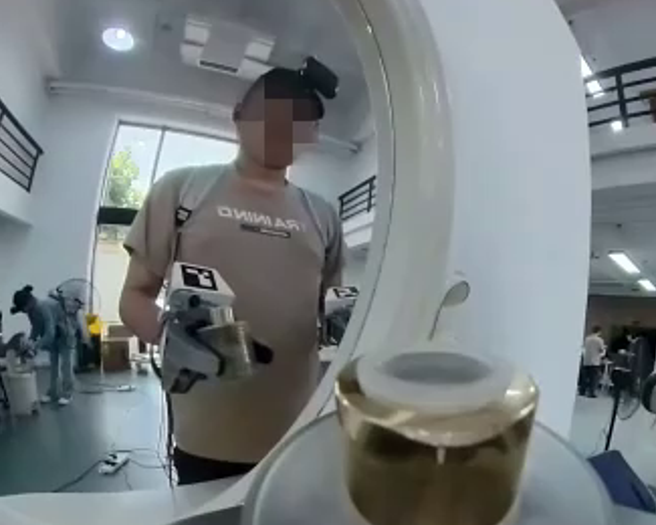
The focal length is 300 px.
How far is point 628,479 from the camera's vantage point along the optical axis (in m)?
0.388

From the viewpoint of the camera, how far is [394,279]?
0.793 ft

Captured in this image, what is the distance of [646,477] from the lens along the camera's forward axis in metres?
1.243

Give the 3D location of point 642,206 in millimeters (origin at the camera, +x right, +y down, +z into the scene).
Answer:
(2861, -791, 2025)

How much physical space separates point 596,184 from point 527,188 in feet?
8.054

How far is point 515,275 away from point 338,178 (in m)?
3.503

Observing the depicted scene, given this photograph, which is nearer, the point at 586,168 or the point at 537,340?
the point at 537,340

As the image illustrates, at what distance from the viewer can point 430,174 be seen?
10.01 inches

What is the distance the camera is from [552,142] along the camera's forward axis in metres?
0.500

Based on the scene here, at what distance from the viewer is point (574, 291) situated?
1.766 ft

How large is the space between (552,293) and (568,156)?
327 mm

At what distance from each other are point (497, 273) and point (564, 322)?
0.304 metres

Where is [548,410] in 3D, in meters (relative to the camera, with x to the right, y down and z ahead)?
(0.442, 0.285, 0.458)

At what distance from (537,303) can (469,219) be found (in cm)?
23.6

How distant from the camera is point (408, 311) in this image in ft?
0.763

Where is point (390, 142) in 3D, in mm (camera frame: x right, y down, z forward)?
(51, -108, 275)

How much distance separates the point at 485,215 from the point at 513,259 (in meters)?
0.094

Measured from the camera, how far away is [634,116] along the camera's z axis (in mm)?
1813

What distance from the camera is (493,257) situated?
0.366m
